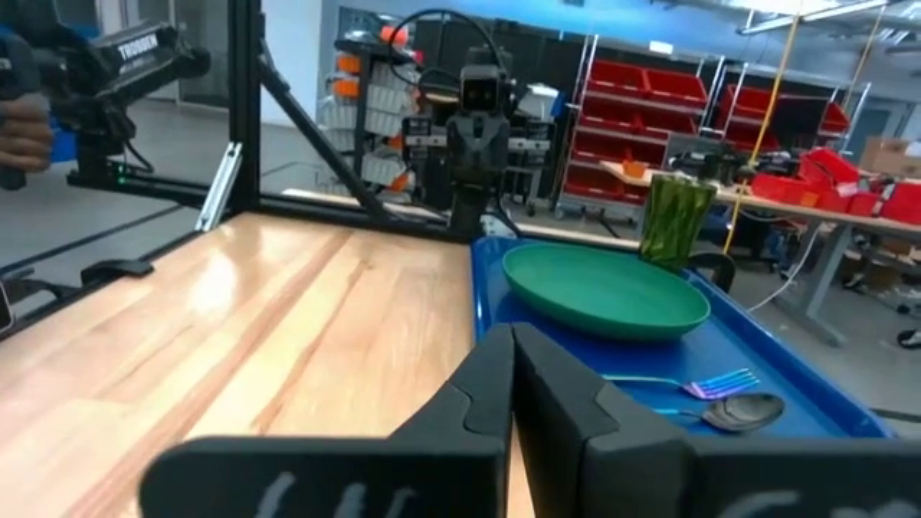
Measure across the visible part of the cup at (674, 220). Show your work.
Real span ≈ 8.0 cm
Endpoints: (644, 208), (699, 230)
Span in the image = √((699 - 644)² + (230 - 208)²) = 59 px
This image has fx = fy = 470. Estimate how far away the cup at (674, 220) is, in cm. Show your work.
Depth = focal length · real span / span in the image = 470 · 8.0 / 59 = 63.7 cm
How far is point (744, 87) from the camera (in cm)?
371.4
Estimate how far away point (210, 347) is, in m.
0.390
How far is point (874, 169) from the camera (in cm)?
301.4
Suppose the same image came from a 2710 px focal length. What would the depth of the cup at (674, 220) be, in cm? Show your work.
Depth = focal length · real span / span in the image = 2710 · 8.0 / 59 = 367.5 cm
